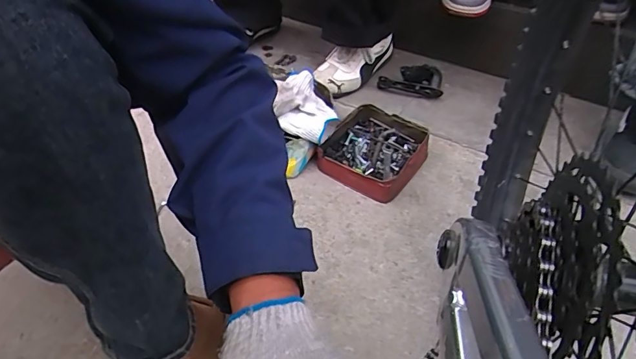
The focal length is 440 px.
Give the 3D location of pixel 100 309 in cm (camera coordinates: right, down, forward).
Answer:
(-19.3, 11.5, 38.9)

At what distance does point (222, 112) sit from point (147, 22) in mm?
84

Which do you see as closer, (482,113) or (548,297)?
(548,297)

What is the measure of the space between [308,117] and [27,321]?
518mm

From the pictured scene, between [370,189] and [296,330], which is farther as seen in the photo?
[370,189]

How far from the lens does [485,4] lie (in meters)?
0.810

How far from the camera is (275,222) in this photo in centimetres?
31.5

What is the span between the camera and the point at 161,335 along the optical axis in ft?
1.360

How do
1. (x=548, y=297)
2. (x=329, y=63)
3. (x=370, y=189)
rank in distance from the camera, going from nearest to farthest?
1. (x=548, y=297)
2. (x=370, y=189)
3. (x=329, y=63)

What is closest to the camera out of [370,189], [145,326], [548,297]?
[548,297]

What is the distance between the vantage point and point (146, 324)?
0.384 meters

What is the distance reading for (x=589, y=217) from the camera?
0.720 ft

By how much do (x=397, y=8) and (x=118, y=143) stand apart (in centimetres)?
73.9

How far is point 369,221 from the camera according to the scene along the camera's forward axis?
70.8 centimetres

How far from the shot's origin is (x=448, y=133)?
0.830 metres

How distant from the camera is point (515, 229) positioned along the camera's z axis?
0.256 m

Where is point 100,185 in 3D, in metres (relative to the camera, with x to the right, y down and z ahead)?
(-0.135, 0.004, 0.273)

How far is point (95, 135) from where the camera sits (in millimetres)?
260

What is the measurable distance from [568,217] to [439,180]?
0.529 m

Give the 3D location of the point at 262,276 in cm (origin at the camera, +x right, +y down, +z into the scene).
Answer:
(-3.7, 6.5, 29.5)

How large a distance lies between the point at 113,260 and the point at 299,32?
94.0 cm

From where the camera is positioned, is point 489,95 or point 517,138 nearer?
point 517,138

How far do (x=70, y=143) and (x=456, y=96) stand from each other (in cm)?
81.3
